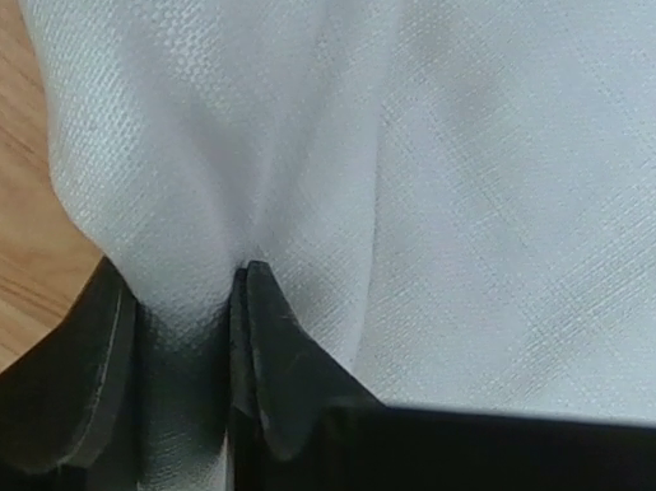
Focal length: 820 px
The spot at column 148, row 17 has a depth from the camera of 11.8 cm.
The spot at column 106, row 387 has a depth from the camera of 8.7 cm.
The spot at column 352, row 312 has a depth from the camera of 15.8 cm.
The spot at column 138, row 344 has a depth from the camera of 11.9 cm.
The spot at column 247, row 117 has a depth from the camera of 13.2 cm.
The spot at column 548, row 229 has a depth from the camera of 16.8 cm.
